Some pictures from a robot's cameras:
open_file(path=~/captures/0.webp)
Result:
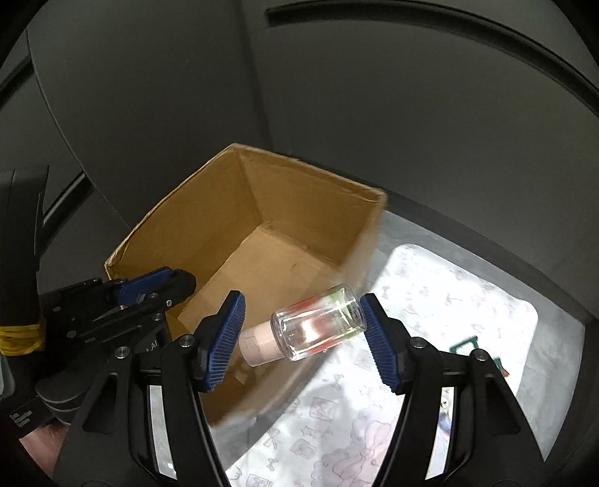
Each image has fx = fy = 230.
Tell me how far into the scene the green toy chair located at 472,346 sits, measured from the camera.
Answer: About 30.2 cm
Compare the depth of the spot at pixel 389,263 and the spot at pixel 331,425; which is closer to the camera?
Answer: The spot at pixel 331,425
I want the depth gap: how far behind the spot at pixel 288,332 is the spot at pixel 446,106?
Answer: About 15.9 cm
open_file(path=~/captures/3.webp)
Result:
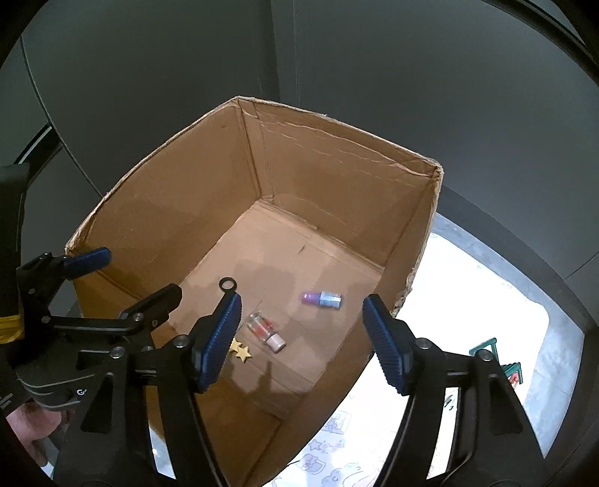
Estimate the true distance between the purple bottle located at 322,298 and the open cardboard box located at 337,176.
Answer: About 17.8 cm
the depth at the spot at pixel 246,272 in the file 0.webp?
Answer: About 45.1 cm
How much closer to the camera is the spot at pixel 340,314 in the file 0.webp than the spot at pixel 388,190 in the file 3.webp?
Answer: 13.5 cm
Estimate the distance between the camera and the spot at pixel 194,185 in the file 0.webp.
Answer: About 31.9 cm
